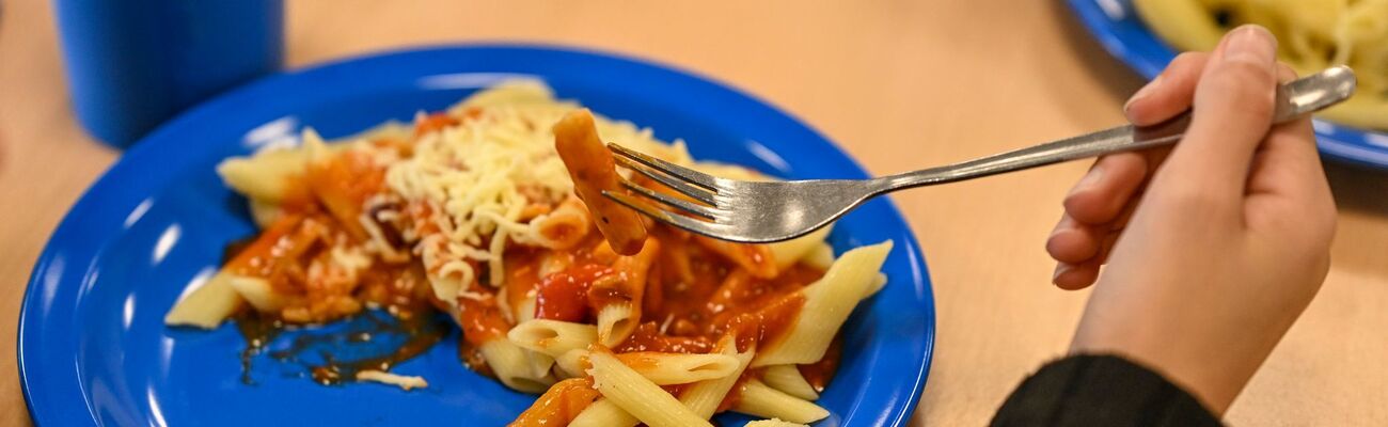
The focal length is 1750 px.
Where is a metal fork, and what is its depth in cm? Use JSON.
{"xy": [841, 194], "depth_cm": 45.5}
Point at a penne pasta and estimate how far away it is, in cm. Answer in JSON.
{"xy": [597, 180], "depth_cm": 43.5}
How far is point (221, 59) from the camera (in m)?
0.570
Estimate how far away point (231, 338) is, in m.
0.494
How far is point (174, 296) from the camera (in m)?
0.503
